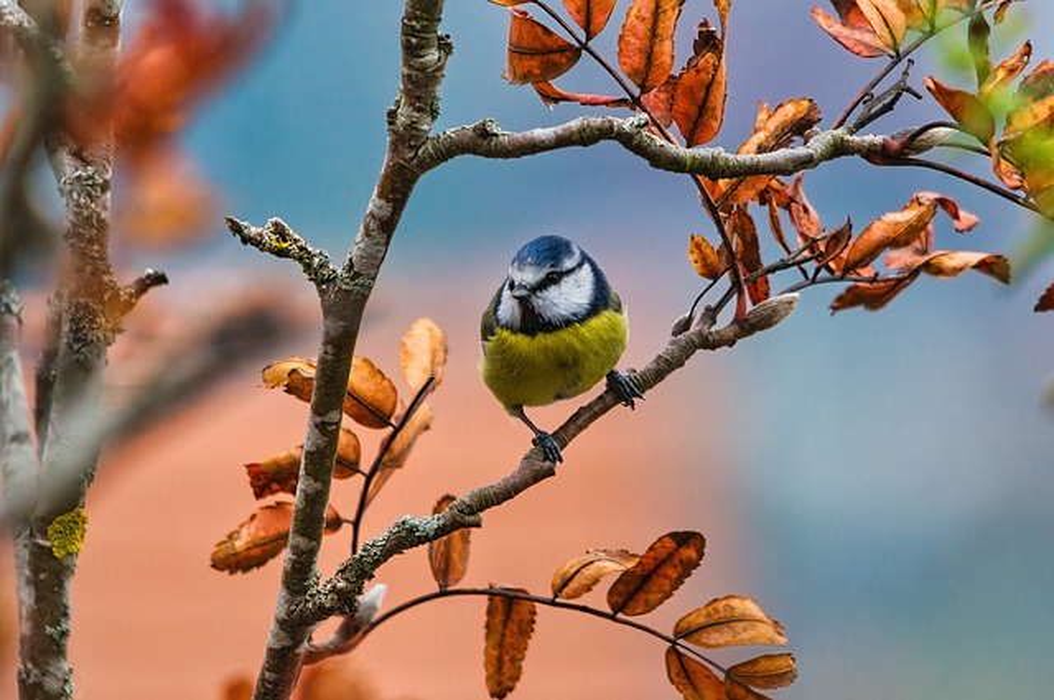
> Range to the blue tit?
796 millimetres, roughly.
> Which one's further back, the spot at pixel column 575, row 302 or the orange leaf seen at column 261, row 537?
The more distant is the spot at pixel column 575, row 302.
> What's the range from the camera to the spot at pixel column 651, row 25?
545 millimetres or so.
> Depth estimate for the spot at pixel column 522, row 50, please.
About 548 millimetres from the camera.
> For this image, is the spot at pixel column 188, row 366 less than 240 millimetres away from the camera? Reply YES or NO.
NO
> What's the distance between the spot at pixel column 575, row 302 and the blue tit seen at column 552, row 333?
Somewhere around 21 millimetres.
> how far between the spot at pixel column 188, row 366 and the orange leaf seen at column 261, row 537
It comes to 169 millimetres.
